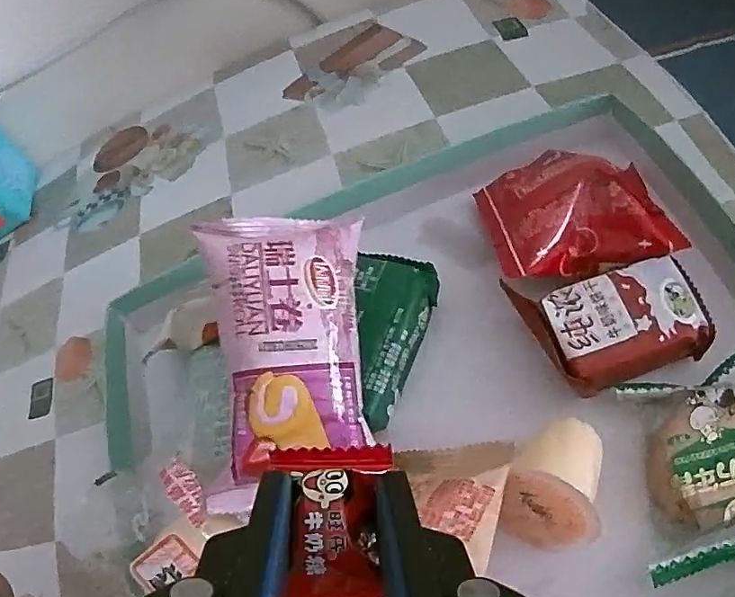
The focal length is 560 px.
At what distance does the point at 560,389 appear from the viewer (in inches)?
8.50

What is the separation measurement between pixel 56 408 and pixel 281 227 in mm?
193

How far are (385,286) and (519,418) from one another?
7.8 centimetres

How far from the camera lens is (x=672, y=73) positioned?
296 mm

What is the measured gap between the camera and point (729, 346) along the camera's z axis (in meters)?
0.202

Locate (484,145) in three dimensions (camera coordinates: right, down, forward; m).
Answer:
(0.059, -0.077, 0.265)

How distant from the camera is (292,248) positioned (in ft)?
0.624

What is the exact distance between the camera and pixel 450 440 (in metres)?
0.217

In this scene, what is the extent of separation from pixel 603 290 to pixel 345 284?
103 millimetres

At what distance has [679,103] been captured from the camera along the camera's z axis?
0.925 feet

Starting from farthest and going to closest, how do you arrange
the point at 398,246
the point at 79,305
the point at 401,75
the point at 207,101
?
the point at 207,101 > the point at 401,75 > the point at 79,305 > the point at 398,246

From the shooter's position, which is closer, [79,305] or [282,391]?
[282,391]

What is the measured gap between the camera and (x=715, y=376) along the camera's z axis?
7.46 inches

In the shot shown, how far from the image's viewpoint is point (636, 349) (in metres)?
0.191

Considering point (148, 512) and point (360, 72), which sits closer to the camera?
point (148, 512)

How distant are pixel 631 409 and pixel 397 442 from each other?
0.098 meters

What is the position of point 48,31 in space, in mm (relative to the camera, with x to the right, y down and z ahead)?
(-241, -214, 340)

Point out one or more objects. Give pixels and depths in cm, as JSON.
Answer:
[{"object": "small red candy packet", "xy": [330, 543], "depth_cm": 10.4}, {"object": "pink packet", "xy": [290, 337], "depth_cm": 18.0}, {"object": "green packet", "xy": [393, 327], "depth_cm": 22.3}, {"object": "green-trimmed biscuit", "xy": [712, 462], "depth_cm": 16.6}]
